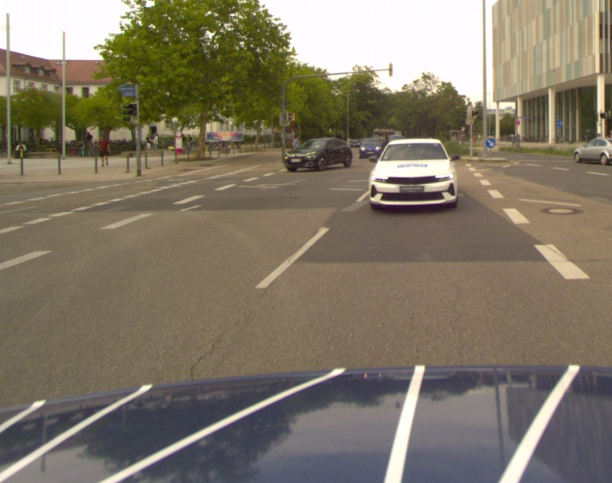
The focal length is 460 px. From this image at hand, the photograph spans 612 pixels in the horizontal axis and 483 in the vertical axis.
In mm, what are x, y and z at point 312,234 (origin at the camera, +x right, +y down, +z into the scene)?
(171, -119, 8204)

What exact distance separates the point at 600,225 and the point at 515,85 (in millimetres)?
74073

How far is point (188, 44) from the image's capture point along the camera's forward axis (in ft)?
85.1

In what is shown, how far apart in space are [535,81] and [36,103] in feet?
195

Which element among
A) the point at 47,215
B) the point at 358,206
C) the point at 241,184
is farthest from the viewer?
the point at 241,184

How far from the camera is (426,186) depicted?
9.28 metres

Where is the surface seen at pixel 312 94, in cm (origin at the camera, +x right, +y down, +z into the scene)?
(66, -1692, 5266)

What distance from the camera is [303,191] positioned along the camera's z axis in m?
14.2

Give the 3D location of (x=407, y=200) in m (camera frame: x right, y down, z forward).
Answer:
(1.87, -0.70, 8.27)

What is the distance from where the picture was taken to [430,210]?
964 centimetres

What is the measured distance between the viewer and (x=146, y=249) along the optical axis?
816 centimetres

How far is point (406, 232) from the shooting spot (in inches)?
310

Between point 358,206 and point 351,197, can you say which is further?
point 351,197

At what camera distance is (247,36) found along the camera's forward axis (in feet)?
86.3

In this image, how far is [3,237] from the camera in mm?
9981

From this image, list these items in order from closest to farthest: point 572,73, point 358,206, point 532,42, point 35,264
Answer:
point 35,264, point 358,206, point 572,73, point 532,42

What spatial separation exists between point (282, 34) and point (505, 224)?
23.2m

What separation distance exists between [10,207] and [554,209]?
44.1ft

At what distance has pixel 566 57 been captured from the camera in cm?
4837

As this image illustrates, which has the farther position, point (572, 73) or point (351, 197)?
point (572, 73)

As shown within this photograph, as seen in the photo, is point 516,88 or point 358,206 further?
point 516,88

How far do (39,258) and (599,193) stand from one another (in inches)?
466

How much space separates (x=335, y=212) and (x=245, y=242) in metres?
2.77
